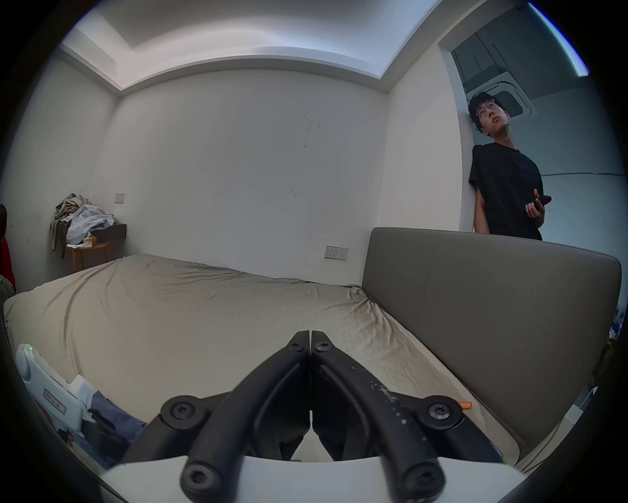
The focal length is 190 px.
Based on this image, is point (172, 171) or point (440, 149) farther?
point (172, 171)

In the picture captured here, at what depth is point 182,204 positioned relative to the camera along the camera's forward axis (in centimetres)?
121.8

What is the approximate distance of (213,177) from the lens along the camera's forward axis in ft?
4.016

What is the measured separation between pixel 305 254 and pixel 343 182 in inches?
24.31

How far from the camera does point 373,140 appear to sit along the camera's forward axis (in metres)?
1.314

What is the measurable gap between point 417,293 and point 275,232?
3.326ft

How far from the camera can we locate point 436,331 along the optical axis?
0.571 metres

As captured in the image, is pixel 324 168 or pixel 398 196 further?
pixel 324 168

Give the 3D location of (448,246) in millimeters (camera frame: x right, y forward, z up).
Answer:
(512, 589, 21)

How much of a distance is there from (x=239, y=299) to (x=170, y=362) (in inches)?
21.31

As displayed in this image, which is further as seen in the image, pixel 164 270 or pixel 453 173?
pixel 164 270

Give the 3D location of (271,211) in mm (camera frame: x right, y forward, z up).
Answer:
(-310, 1315, 296)

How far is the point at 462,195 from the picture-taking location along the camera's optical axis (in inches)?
23.18

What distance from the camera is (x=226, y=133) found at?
118.2 cm

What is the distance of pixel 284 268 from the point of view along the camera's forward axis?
1381 mm

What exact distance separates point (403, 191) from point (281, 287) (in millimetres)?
1004

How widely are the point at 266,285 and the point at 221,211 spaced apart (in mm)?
657

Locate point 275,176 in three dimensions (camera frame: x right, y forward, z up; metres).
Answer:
(-0.282, 1.282, 0.558)

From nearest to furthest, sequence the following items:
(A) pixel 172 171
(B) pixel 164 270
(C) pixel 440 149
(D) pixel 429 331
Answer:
(D) pixel 429 331 → (C) pixel 440 149 → (B) pixel 164 270 → (A) pixel 172 171

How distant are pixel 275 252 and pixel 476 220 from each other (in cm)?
125.9

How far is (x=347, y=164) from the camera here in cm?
132.4

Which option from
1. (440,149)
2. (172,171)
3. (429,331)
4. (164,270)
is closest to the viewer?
(429,331)

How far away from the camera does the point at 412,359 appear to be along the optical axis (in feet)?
1.838
